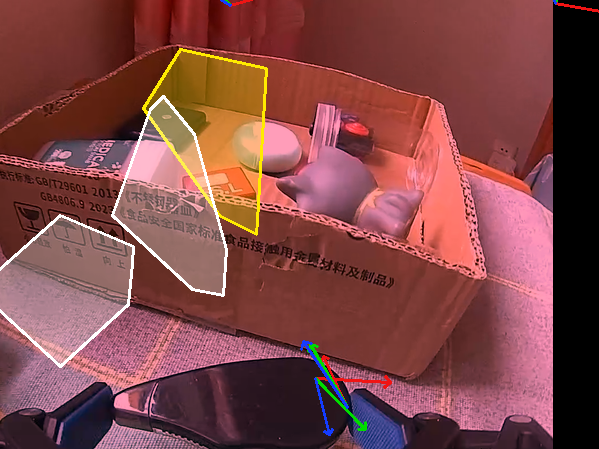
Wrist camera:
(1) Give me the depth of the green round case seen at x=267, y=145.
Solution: Around 0.300 m
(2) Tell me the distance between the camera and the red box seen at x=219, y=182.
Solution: Around 0.233 m
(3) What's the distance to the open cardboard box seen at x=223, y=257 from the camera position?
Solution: Around 0.176 m
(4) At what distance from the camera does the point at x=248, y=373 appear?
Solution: Around 0.133 m
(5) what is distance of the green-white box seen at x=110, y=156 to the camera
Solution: Around 0.218 m
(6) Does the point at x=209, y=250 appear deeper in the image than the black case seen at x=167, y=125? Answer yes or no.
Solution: No
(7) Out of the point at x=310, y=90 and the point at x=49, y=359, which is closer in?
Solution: The point at x=49, y=359
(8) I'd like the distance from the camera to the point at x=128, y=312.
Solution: Around 0.208 m
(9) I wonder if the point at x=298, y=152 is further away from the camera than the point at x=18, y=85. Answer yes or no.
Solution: No
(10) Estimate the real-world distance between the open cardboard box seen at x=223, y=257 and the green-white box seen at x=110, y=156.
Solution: Around 0.096 m
